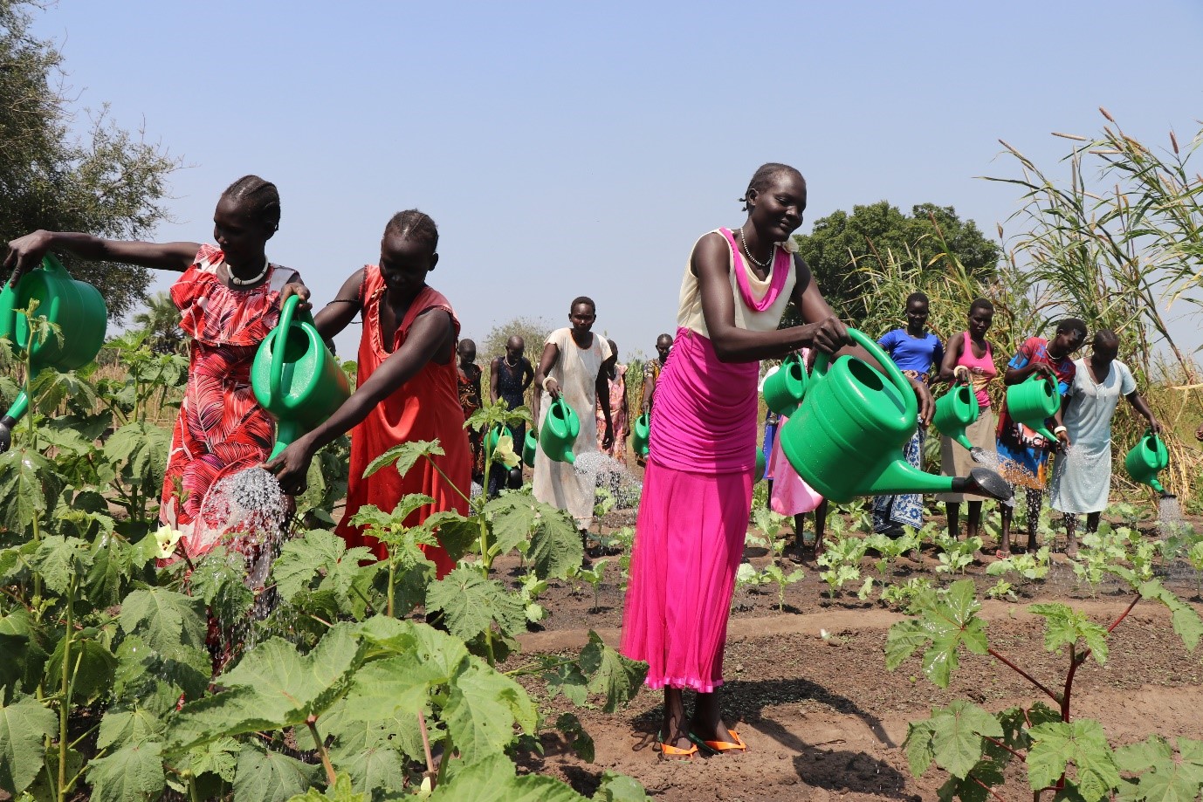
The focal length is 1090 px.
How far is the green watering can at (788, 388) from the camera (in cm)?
382.5
